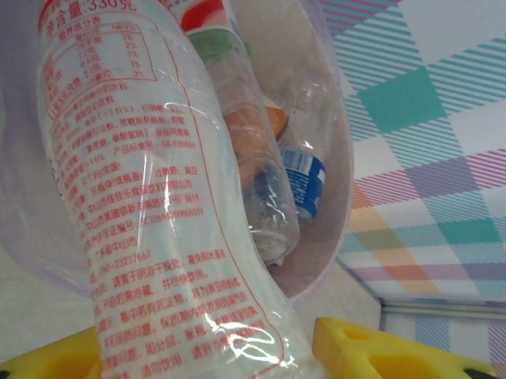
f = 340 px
Name the horizontal side of the gripper, as seen in the picture, where the blue label is.
=> right
To get to the bottle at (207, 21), does the blue label need to travel up or down in the frame?
=> up
left or right: which way does the bottle go to reach the blue label?
=> right
